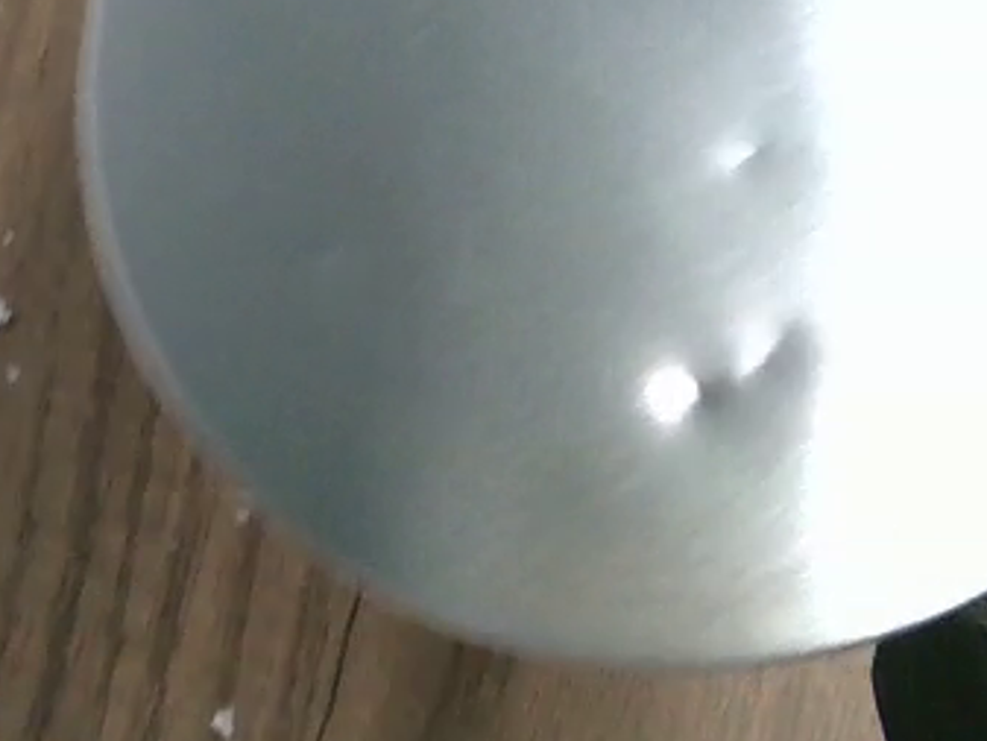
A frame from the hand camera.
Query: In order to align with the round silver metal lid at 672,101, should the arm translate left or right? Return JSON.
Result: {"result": "right"}
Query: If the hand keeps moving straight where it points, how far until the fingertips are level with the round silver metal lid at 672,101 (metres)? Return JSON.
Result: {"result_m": 0.006}
